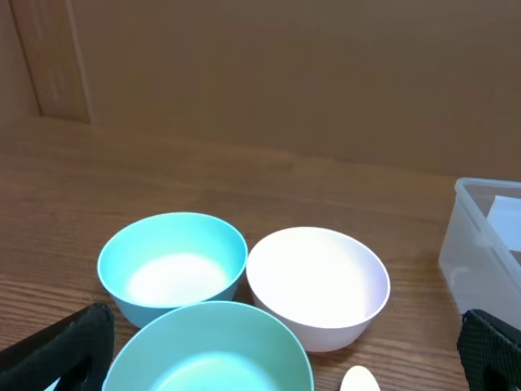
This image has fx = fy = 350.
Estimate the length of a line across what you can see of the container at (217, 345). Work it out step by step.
Physical size ≈ 10.8 cm
Edges: (125, 346), (300, 346)
Apparent size = 300 - 125 = 175 px
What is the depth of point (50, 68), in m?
0.599
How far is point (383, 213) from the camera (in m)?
0.472
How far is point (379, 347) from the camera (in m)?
0.290
